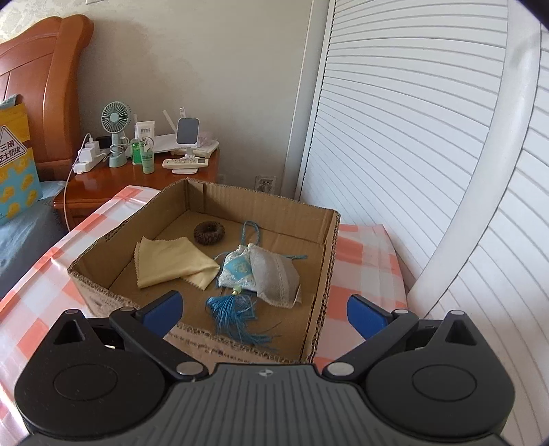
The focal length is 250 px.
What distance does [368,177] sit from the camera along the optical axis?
20.84 inches

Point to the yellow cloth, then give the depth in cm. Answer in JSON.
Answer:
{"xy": [171, 261], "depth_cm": 31.2}

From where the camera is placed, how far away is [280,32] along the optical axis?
688 mm

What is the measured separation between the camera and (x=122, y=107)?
0.621 meters

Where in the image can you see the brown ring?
[209,232]

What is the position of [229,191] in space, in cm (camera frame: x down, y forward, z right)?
(-6.8, 38.9, -5.7)

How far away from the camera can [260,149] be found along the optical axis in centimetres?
96.7

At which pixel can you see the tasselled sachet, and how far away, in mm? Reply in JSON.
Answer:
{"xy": [240, 271], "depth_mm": 295}

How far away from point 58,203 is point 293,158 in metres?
0.851

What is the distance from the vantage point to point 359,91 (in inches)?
21.10

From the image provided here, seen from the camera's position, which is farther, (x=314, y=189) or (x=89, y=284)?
(x=314, y=189)

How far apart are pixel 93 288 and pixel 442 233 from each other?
44.5cm

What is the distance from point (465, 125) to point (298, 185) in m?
0.807

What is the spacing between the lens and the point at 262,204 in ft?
1.267

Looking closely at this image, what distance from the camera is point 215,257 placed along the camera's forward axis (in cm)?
34.2

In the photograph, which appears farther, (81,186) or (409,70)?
(81,186)

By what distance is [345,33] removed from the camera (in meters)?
0.550

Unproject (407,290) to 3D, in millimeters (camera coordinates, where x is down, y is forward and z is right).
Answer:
(95, 393, 247)

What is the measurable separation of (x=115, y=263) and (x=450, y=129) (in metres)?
0.500

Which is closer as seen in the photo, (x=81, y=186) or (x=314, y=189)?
(x=81, y=186)

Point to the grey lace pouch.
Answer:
[278,278]
